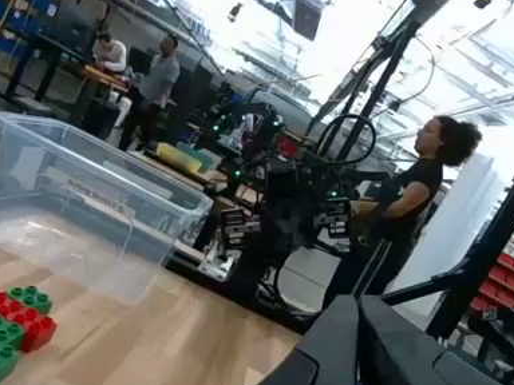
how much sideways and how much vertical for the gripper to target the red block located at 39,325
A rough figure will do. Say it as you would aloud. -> twenty-seven centimetres to the left, fifteen centimetres down
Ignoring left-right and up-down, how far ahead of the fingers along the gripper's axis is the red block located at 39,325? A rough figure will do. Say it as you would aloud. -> twenty-four centimetres
